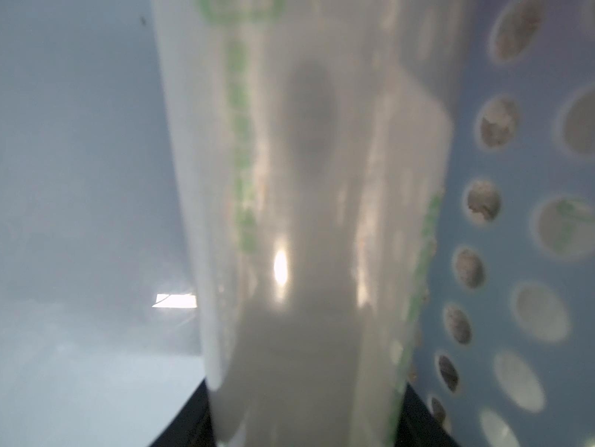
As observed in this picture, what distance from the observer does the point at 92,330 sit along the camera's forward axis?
0.297 ft

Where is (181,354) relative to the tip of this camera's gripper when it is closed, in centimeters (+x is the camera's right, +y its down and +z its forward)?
(-5.0, -0.2, 0.4)

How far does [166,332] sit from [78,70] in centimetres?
8.1

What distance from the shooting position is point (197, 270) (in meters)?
0.082

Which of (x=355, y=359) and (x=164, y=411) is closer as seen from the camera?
(x=355, y=359)

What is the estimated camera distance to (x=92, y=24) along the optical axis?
6.7cm

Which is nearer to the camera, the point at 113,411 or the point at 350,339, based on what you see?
the point at 350,339

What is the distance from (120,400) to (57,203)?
0.240ft

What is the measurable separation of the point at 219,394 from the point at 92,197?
2.57 inches

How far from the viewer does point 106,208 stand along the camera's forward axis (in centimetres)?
8.0

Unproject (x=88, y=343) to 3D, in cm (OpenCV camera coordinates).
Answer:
(-7.3, 3.9, 9.2)

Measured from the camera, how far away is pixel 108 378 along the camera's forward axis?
0.097 meters

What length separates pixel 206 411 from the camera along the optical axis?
6.3 cm

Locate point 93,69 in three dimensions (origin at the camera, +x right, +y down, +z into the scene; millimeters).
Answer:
(-55, -39, 69)

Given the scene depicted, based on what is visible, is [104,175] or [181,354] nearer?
[104,175]

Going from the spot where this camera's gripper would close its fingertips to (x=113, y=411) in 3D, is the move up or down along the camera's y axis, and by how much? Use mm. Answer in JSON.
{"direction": "down", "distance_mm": 19}

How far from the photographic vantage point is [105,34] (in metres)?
0.068

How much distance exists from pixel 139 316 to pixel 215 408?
0.046m

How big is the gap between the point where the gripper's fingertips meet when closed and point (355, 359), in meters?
0.032

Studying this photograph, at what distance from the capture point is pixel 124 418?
0.103 m

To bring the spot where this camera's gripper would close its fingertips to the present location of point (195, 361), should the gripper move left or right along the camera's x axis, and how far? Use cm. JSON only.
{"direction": "left", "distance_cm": 4.5}

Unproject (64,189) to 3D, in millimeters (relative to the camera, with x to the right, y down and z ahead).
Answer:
(-68, -10, 77)

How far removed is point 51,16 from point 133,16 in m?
0.019

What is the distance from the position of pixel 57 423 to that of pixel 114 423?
1.9 cm

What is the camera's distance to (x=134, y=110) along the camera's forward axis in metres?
0.073
